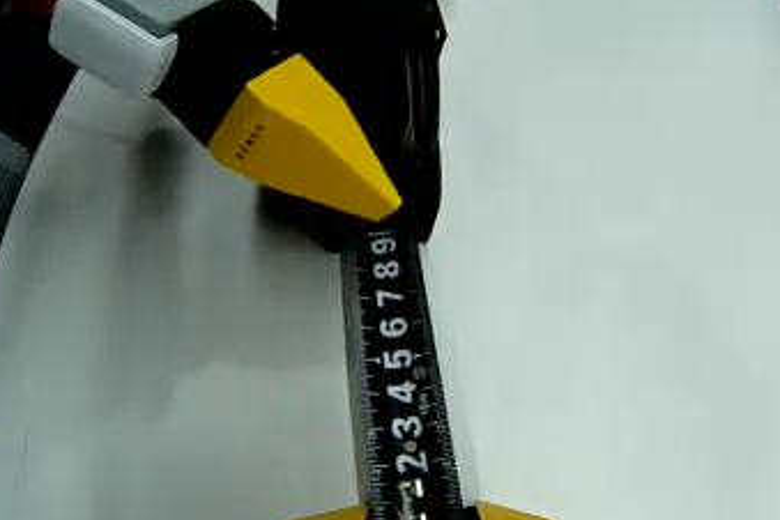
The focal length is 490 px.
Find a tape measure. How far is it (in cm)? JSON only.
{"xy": [403, 438], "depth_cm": 11.5}
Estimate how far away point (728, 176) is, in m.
0.181
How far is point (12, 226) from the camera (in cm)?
19.1
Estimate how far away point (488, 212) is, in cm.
17.8
